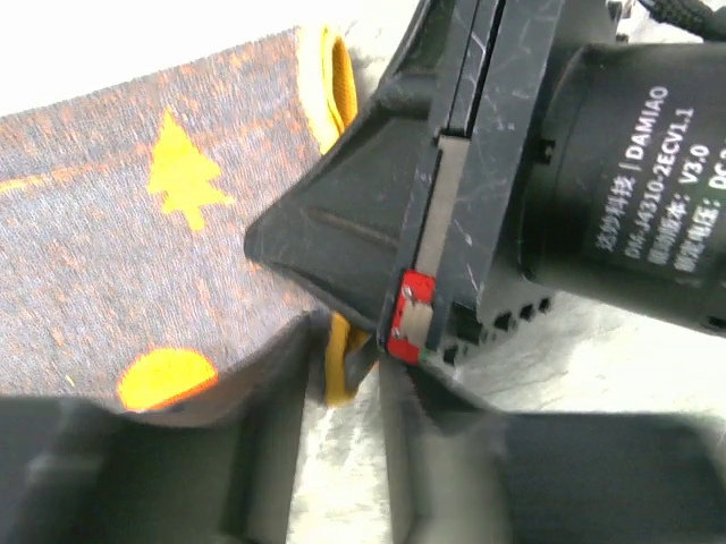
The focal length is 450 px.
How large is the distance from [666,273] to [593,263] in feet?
0.040

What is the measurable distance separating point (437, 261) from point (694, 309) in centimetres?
4.8

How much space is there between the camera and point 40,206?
0.589ft

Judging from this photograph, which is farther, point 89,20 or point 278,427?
point 89,20

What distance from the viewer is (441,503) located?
60mm

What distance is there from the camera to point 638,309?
91mm

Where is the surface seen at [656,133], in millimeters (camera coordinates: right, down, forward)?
(52, -25, 77)

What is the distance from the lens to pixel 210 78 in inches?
6.69

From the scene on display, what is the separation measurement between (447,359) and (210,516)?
0.185ft

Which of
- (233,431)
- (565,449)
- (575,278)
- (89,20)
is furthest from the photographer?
(89,20)

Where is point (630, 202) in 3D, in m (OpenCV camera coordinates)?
(0.049, -0.013, 0.080)

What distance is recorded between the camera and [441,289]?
0.092m

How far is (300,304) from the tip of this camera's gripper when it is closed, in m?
0.041

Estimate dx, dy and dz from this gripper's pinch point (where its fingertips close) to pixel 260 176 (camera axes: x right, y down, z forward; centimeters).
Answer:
(-3.4, -5.7, 2.7)

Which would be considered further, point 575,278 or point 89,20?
point 89,20

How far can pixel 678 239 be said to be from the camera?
0.076 meters

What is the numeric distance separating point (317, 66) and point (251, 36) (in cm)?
4.4

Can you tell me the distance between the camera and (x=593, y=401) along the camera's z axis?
196 millimetres

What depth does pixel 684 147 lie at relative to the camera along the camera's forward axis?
0.074m

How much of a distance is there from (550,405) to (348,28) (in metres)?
0.178

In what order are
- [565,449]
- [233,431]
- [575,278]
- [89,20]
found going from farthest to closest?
[89,20], [575,278], [233,431], [565,449]

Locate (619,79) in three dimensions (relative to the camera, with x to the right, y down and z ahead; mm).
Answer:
(48, -37, 82)

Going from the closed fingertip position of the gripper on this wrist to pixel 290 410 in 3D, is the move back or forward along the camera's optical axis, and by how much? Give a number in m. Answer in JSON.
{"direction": "back", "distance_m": 0.022}

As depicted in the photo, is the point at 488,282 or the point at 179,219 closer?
the point at 488,282

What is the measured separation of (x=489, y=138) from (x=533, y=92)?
0.036 ft

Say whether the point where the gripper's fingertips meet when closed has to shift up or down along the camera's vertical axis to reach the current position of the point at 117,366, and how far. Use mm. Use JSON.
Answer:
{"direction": "down", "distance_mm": 22}

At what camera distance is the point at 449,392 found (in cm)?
8.6
